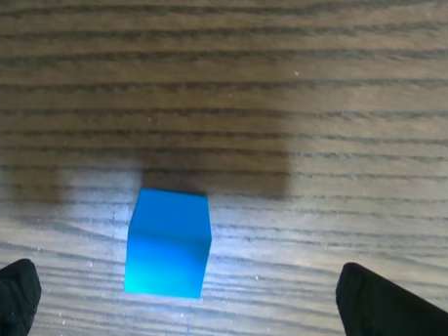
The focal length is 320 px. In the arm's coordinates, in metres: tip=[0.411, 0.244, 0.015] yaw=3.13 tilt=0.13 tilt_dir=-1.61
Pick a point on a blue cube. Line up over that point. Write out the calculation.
Blue cube: at (169, 242)
Where the gripper would land: (186, 269)
Gap right in the picture: about -0.005 m
Gap up in the picture: about 0.010 m
Picture right, in the arm's axes = (cos(yaw), sin(yaw)) = (cos(3.13), sin(3.13)) = (-1.000, 0.012)
Picture up, in the arm's axes = (-sin(yaw), cos(yaw)) = (-0.012, -1.000)
Move = gap right * picture right + gap up * picture up = -0.005 * (-1.000, 0.012) + 0.010 * (-0.012, -1.000) = (0.005, -0.010) m
Goal = tip + move = (0.411, 0.244) + (0.005, -0.010) = (0.416, 0.234) m
Length of the move = sqrt(0.005^2 + (-0.010)^2) = 0.011 m
Lined up to begin with (within 0.02 m)? 0.011 < 0.02, so yes
